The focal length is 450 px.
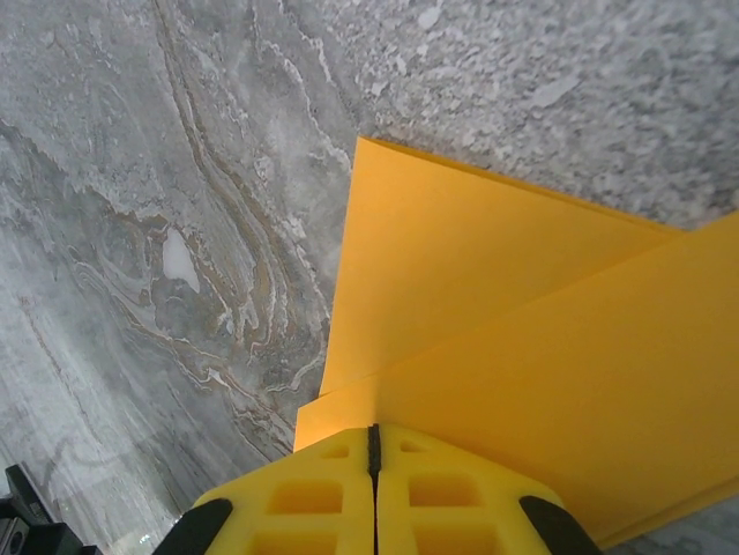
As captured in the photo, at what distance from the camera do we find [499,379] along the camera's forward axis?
73 millimetres

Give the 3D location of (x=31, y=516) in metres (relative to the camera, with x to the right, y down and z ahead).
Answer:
(-0.113, 0.079, 0.149)

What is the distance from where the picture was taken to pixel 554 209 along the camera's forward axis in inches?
2.43

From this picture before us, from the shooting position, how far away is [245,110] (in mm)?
101

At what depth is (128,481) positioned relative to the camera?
0.224 meters

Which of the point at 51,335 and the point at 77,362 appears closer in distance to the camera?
the point at 77,362

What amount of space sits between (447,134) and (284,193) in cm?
4.2

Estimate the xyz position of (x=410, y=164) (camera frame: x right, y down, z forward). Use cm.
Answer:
(0.7, -1.9, 7.5)

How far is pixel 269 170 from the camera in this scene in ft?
0.328

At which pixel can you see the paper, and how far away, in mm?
(485,300), 71 mm

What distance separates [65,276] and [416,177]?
0.688 ft

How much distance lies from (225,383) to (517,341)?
9.5cm

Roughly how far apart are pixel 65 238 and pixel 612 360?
0.224 m

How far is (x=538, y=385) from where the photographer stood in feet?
0.226

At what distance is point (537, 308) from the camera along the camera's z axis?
0.218 feet

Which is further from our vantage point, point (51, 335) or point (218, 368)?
point (51, 335)

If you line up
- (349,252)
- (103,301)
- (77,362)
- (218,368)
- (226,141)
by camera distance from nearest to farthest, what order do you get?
(349,252) → (226,141) → (218,368) → (103,301) → (77,362)

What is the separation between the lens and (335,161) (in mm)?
87
